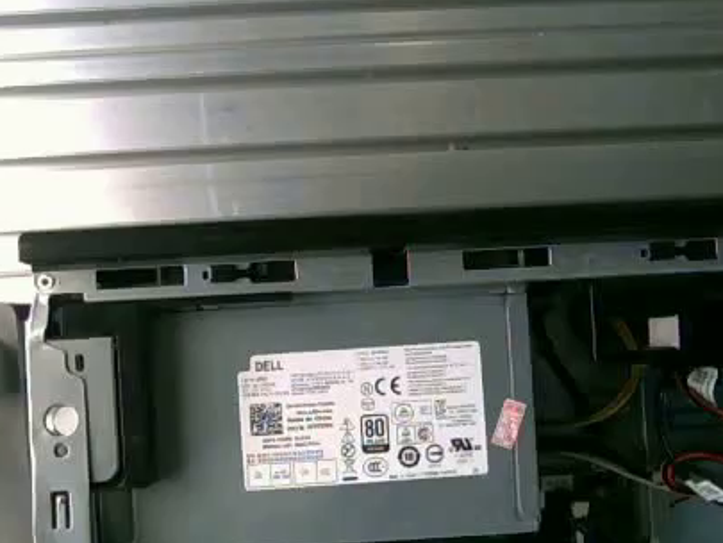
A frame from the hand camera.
Find the distance between the surface at (493, 400) and the camera. I need it in inches. about 8.9 inches
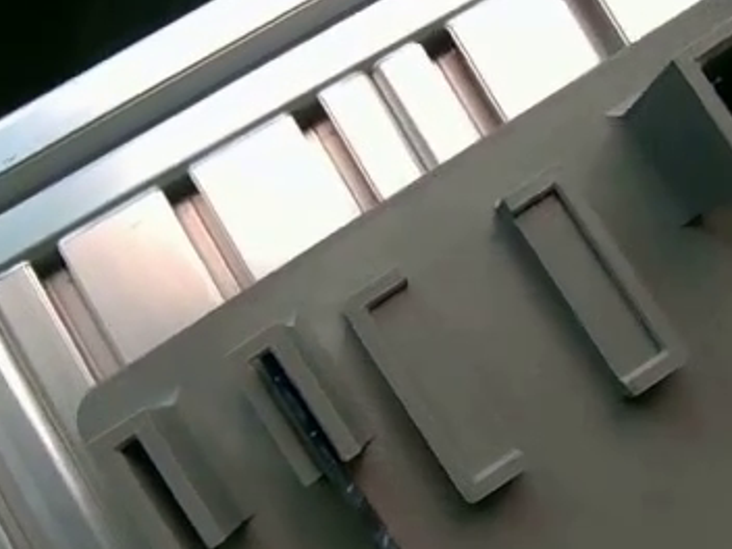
Find the distance between the surface at (269, 80) and the camera. I need it in inches. about 8.9 inches
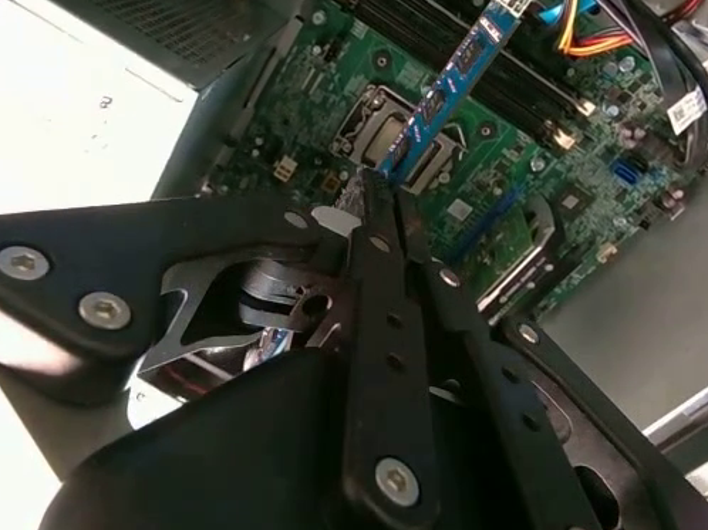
Find the distance between the surface at (323, 350) and the camera. I need it in inches. about 3.7 inches
